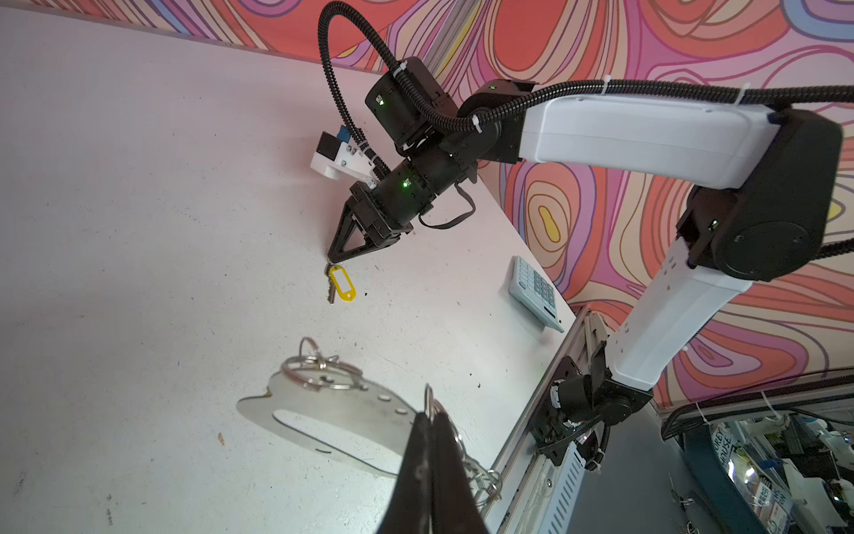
Estimate depth: the yellow plastic key tag.
A: 32 inches
B: 15 inches
C: 7 inches
B: 15 inches
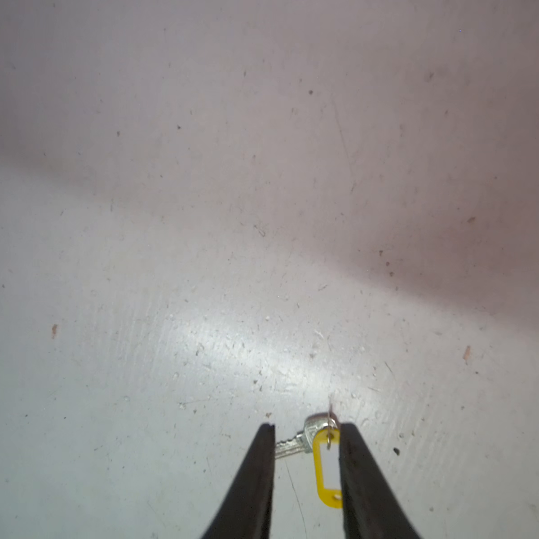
Estimate depth: the silver key.
A: 4 inches
B: 11 inches
C: 7 inches
C: 7 inches
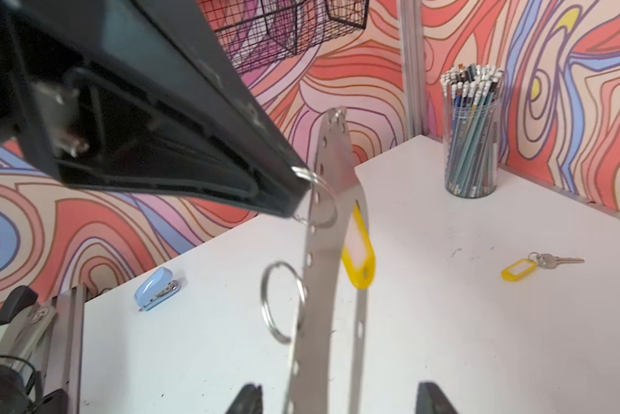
Estimate depth: the yellow tag at 512,276.
A: 59 inches
B: 19 inches
C: 27 inches
D: 40 inches
B: 19 inches
